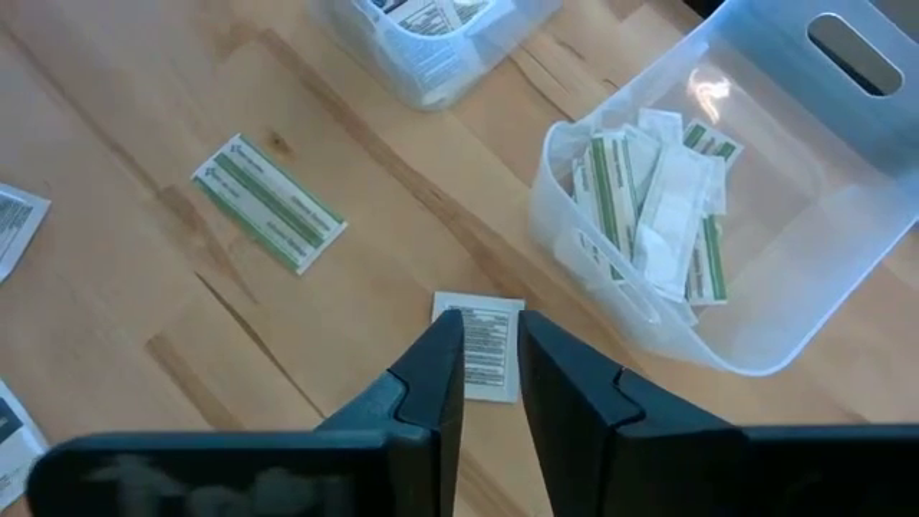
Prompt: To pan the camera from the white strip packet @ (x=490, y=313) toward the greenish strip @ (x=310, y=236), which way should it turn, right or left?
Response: left

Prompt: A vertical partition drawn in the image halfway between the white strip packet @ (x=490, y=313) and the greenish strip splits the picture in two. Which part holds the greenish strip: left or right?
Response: left

